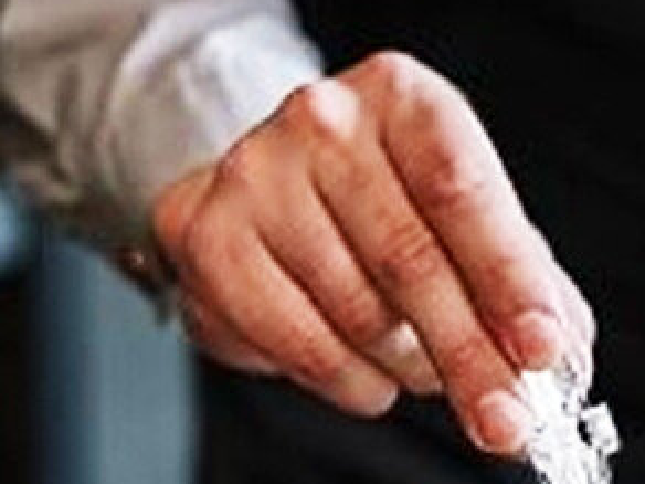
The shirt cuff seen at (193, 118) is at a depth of 1.90 meters.
